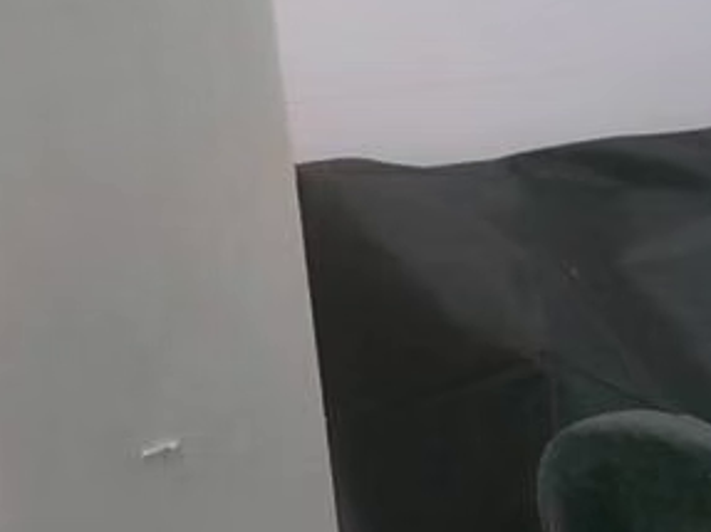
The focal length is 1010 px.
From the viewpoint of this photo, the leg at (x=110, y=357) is 67 millimetres away.
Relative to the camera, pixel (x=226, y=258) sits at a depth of 72 millimetres.
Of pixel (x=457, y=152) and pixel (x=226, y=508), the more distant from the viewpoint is pixel (x=457, y=152).
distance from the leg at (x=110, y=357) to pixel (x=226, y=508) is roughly 15 millimetres
